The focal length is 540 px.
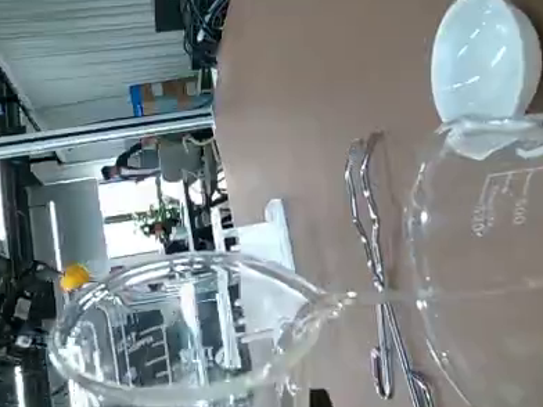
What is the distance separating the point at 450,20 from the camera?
25.8 cm

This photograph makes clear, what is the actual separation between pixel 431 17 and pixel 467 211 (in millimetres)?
195

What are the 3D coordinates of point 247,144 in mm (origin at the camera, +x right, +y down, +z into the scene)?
(-44, -103, 945)

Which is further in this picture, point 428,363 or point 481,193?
point 428,363

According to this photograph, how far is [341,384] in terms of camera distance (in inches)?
24.09

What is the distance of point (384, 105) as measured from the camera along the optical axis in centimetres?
39.6

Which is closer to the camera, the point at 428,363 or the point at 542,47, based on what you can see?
the point at 542,47

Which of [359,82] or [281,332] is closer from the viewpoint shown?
[281,332]

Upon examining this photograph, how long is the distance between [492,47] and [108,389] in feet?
0.701

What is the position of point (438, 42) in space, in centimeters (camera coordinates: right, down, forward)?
(8.2, -7.9, 27.1)

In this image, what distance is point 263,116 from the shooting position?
781 mm

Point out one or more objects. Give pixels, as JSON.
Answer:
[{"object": "small glass beaker", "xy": [184, 368]}]

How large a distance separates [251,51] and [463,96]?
1.888 ft

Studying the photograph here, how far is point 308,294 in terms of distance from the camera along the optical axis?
13.7 cm

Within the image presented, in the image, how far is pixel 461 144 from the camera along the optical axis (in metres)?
0.142

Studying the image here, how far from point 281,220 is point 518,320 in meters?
0.577

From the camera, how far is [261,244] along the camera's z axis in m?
0.770

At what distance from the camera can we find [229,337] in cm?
15.0
